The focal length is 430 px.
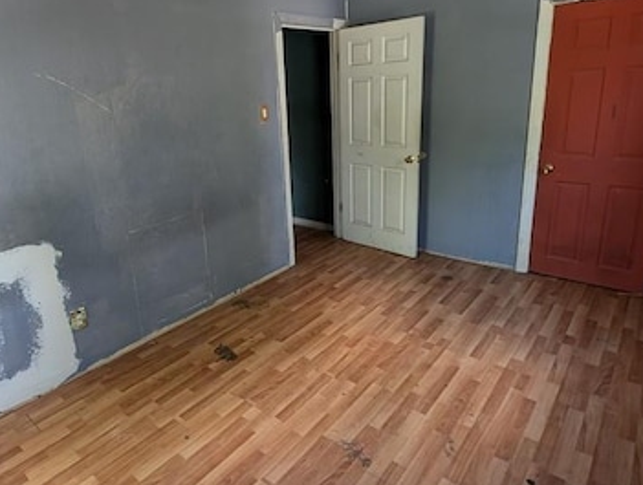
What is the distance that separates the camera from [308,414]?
2065 millimetres

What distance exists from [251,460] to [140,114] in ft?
6.00

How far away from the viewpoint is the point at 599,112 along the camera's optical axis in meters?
2.89

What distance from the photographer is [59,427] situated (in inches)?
76.9

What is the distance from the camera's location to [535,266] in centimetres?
343

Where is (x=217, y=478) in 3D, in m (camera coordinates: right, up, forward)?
(-0.43, -0.91, 1.73)

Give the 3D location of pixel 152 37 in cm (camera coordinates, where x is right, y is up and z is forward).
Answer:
(-96, 117, 227)

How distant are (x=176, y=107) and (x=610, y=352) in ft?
9.03

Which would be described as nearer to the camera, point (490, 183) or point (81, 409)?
point (81, 409)

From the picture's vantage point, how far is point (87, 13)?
1967 mm

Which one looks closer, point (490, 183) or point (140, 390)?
point (140, 390)

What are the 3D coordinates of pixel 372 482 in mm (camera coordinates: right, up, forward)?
(171, -891, 1742)

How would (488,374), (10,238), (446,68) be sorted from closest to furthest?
(10,238) → (488,374) → (446,68)

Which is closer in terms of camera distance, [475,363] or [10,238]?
[10,238]

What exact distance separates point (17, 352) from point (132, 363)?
595 mm

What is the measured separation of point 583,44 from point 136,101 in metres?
2.75

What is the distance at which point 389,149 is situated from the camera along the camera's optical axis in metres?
3.58

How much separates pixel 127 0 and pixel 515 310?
295cm

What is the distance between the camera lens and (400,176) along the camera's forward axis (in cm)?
361

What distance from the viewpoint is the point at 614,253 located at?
10.2 ft

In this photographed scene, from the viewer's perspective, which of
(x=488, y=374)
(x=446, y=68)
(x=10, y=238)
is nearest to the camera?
(x=10, y=238)

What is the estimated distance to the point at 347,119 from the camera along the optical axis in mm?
3751

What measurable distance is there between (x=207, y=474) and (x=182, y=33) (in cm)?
230
